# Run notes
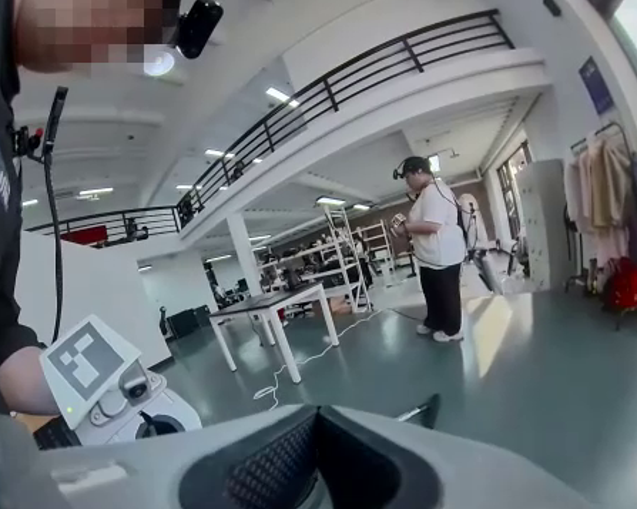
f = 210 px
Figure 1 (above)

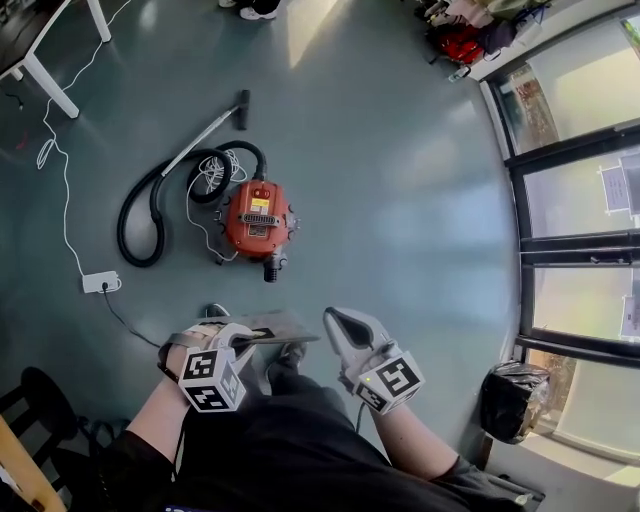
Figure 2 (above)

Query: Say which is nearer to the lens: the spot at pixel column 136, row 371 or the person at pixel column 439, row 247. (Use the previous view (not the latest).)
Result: the spot at pixel column 136, row 371
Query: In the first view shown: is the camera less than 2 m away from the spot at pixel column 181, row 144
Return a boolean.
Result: false
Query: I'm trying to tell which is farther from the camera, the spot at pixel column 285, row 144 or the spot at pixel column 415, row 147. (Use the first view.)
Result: the spot at pixel column 415, row 147
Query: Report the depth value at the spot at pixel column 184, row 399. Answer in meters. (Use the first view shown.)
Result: about 1.69 m
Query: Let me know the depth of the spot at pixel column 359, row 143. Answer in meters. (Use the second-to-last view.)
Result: about 2.75 m
